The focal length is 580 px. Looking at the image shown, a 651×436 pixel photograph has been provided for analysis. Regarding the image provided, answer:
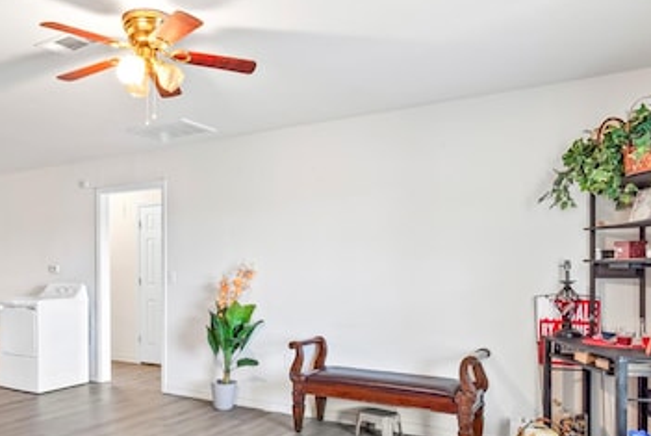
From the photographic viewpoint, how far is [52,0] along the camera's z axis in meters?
2.52

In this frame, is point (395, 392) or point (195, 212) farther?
point (195, 212)

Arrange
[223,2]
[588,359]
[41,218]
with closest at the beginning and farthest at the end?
[223,2] → [588,359] → [41,218]

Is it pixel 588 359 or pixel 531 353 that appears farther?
pixel 531 353

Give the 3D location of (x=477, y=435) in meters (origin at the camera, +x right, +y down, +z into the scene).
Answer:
(1.02, 1.50, 4.07)

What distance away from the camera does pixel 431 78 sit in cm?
397

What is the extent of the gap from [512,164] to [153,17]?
271 centimetres

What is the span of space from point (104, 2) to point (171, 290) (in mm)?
3389

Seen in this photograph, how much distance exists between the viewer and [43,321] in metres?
5.28

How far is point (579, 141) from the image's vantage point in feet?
12.1

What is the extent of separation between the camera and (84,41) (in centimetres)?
296

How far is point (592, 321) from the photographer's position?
3.80m

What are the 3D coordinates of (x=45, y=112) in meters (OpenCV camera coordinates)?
(-2.15, -0.82, 4.24)

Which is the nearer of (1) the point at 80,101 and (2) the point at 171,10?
(2) the point at 171,10

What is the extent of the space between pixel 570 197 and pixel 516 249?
1.59 ft

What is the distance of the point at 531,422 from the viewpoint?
3.83m

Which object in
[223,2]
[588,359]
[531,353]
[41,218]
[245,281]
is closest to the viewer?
[223,2]

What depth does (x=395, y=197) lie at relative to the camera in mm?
4623

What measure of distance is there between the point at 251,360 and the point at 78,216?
2.81 metres

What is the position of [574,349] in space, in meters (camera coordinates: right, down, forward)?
(1.38, 0.77, 3.52)

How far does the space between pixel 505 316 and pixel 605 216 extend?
0.87 meters

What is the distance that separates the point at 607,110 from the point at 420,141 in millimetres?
1164

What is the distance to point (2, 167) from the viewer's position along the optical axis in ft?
20.7
